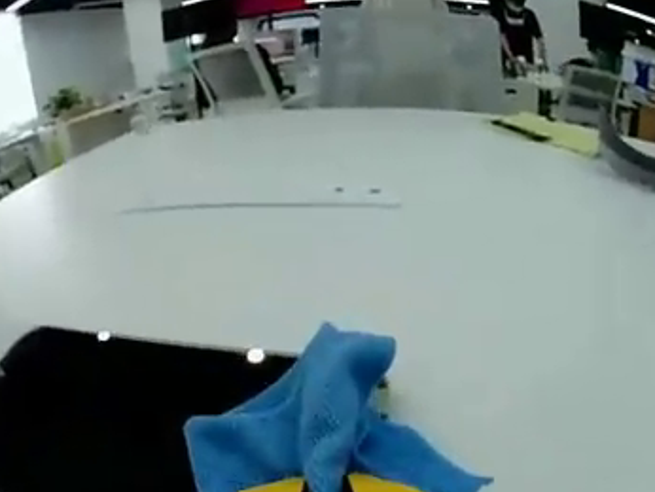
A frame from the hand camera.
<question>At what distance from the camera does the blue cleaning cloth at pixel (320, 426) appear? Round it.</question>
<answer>11 centimetres</answer>
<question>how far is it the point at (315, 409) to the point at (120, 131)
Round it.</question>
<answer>417 centimetres</answer>
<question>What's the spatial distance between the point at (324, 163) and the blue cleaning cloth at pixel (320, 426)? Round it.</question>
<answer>40 centimetres</answer>
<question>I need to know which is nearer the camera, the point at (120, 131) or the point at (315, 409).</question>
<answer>the point at (315, 409)</answer>
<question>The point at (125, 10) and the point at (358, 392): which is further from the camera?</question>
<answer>the point at (125, 10)</answer>
